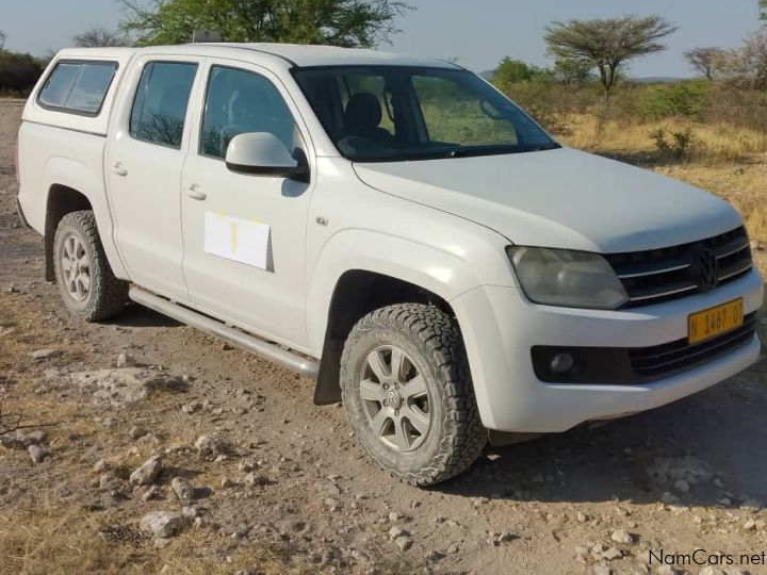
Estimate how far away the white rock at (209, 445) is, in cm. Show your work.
Edge pixels: (193, 446), (230, 446)
Actual size ~ 15.6 cm
Size in pixels = 230 - 193 = 37 px
Focal length ~ 880 px
Depth = focal length * actual size / size in pixels = 880 * 15.6 / 37 = 371.0 cm
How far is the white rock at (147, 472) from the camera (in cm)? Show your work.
Edge pixels: (130, 484), (161, 458)
Actual size ~ 15.8 cm
Size in pixels = sqrt((161 - 130)**2 + (484 - 458)**2) = 40 px
Depth = focal length * actual size / size in pixels = 880 * 15.8 / 40 = 347.6 cm
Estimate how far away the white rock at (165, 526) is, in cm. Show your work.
Edge pixels: (139, 523), (191, 522)
Actual size ~ 18.2 cm
Size in pixels = sqrt((191 - 139)**2 + (523 - 522)**2) = 52 px
Depth = focal length * actual size / size in pixels = 880 * 18.2 / 52 = 308.0 cm
